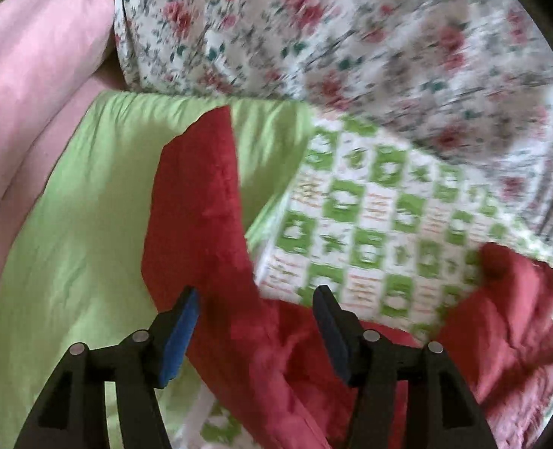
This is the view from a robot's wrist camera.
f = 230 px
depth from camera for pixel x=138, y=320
Approx. 17.3 cm.
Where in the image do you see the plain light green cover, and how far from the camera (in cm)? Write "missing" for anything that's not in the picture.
x=79, y=228, 20.8 cm
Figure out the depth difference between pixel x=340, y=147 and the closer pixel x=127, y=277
Approx. 3.9 cm.
